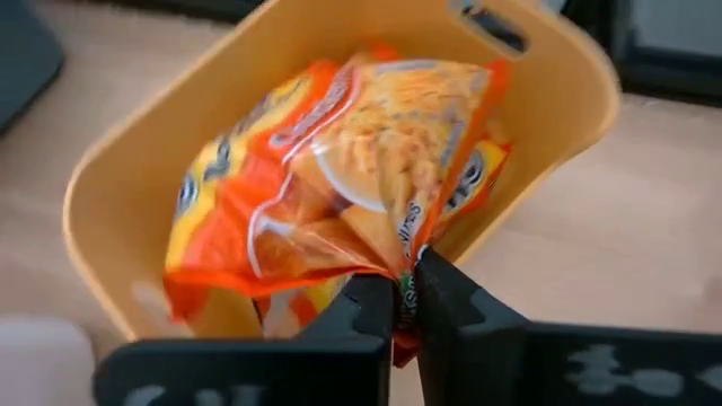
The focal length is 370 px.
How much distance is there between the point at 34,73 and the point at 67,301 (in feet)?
0.51

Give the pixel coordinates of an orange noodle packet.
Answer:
[340, 182]

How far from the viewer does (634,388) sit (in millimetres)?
36

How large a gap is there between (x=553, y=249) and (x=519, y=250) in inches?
0.73

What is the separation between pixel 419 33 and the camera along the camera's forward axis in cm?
19.3

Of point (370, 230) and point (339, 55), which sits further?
point (339, 55)

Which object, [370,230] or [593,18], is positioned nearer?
[370,230]

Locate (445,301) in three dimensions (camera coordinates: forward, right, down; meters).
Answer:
(0.069, 0.016, 0.018)

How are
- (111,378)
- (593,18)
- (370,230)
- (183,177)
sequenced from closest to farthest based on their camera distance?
(111,378) < (370,230) < (183,177) < (593,18)

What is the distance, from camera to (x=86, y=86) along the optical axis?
0.27m

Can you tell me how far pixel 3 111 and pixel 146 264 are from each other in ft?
0.61

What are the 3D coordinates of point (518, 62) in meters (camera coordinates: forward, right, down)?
(0.174, 0.075, -0.068)

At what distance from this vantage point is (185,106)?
0.17m

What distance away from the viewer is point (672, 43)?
215 mm

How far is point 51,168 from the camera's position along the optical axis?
254 mm

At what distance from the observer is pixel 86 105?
0.27m

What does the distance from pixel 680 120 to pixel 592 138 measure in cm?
11.9

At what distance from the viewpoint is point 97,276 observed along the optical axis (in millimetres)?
142
